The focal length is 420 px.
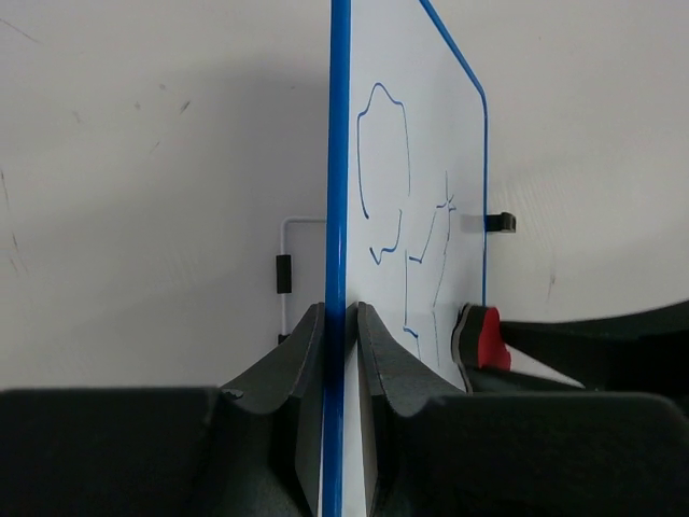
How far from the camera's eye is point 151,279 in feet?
0.908

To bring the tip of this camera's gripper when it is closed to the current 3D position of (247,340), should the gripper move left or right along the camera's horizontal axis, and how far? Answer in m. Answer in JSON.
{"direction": "left", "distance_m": 0.068}

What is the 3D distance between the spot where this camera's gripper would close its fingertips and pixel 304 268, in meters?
0.157

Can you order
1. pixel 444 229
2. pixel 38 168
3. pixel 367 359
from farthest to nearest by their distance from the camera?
pixel 38 168 > pixel 444 229 > pixel 367 359

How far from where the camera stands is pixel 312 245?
1.000ft

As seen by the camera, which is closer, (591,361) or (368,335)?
(368,335)

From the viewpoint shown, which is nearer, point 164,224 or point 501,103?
point 164,224

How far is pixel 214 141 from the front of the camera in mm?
287

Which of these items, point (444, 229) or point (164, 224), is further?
point (164, 224)

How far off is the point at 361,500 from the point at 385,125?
143 mm

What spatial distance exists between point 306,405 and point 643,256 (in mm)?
423

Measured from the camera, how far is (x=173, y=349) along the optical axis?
281mm

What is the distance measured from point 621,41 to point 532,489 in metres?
0.474

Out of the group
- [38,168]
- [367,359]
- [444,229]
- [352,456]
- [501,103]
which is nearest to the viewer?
[367,359]

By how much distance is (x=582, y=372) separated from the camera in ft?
0.831

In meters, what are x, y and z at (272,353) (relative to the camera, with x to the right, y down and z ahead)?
(-0.017, 0.021, 0.098)

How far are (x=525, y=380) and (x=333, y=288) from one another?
15.2 cm

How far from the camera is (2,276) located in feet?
0.835

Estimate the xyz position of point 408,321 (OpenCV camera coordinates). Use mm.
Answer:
(28, 25, 191)

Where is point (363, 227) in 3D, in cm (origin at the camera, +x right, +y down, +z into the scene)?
(0.6, -1.4, 15.3)

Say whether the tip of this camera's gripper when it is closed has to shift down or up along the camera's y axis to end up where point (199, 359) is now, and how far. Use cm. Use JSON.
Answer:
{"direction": "down", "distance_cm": 4.6}

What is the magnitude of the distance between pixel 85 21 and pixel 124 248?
14.5 centimetres

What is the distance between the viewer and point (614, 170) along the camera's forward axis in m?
0.377

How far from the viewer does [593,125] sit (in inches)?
14.59

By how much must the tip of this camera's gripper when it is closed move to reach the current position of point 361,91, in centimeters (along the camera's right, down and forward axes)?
(0.7, -8.1, 0.5)

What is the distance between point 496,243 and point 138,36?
30.0 cm

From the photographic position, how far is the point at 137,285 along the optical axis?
0.274 m
